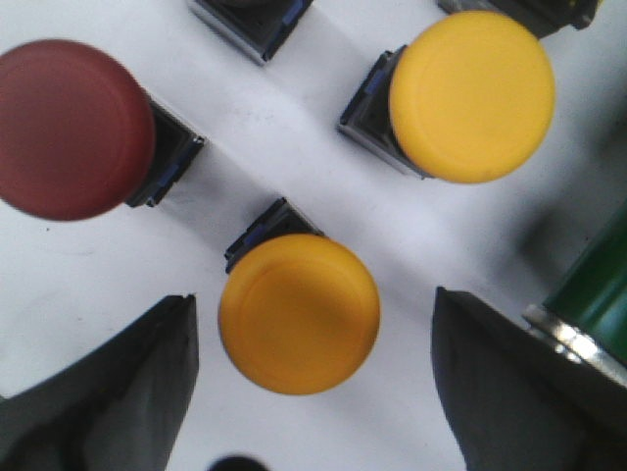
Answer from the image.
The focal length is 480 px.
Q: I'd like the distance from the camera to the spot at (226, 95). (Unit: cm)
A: 17.6 cm.
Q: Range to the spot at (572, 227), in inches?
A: 7.6 in.
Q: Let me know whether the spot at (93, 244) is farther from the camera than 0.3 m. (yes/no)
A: No.
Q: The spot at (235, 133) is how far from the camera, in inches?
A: 7.0 in.
